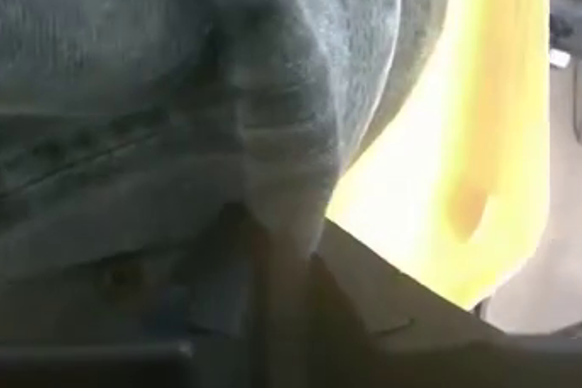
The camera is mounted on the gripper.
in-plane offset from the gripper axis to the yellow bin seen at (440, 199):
71 mm to the right; 40 mm down
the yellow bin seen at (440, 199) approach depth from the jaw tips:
89 mm
